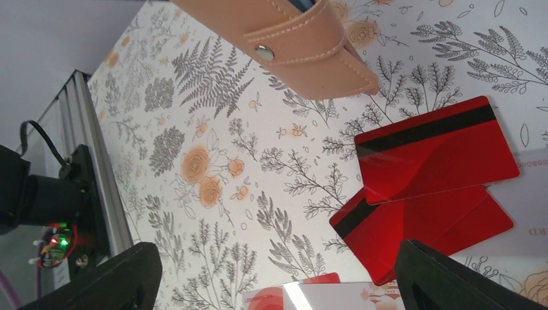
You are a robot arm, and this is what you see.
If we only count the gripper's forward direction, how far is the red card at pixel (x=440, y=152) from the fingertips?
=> 0.093 meters
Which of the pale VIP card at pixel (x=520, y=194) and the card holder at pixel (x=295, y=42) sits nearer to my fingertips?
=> the card holder
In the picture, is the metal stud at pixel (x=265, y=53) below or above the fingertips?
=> above
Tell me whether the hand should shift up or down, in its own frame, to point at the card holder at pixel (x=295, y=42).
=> up
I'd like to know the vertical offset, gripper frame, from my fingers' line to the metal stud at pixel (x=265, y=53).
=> 0.060 meters up
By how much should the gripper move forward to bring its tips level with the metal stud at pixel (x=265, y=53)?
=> 0.065 meters
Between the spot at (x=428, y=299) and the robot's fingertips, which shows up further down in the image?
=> the spot at (x=428, y=299)
